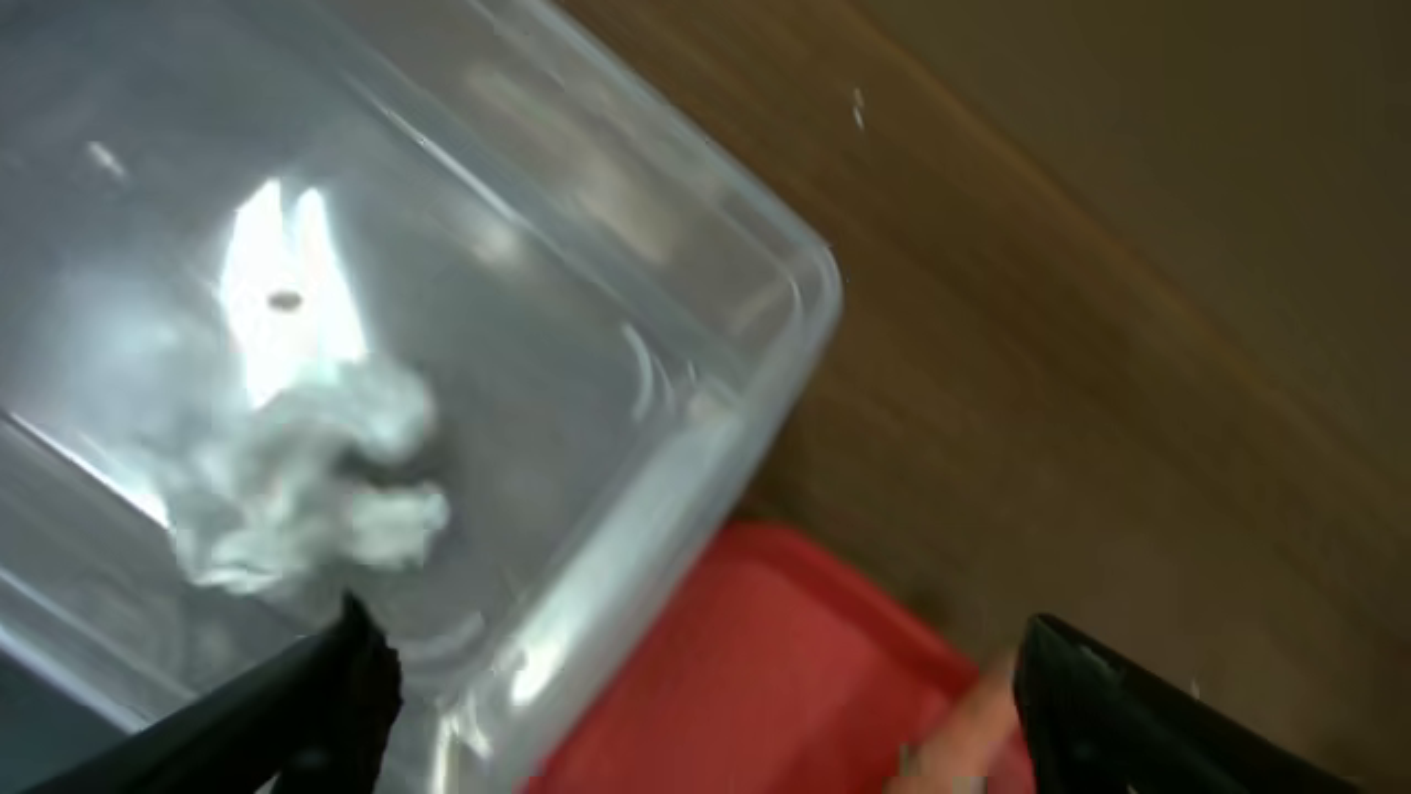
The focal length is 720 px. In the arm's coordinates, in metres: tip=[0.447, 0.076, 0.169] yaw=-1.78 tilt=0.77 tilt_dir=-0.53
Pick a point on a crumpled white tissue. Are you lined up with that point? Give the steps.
Crumpled white tissue: at (298, 477)
Spot straight below the gripper: (560, 614)
Gap right in the picture ≈ -0.090 m
Gap up in the picture ≈ 0.044 m
Picture right, in the arm's axes = (cos(yaw), sin(yaw)) = (cos(-1.78), sin(-1.78)) = (-0.208, -0.978)
Picture up, in the arm's axes = (-sin(yaw), cos(yaw)) = (0.978, -0.208)
Move = gap right × picture right + gap up × picture up = -0.090 × (-0.208, -0.978) + 0.044 × (0.978, -0.208) = (0.062, 0.079) m
Target = tip + move = (0.447, 0.076) + (0.062, 0.079) = (0.509, 0.155) m
Length of the move = √(0.062² + 0.079²) = 0.100 m
Lined up (within 0.02 m)? 0.100 ≥ 0.02, so no
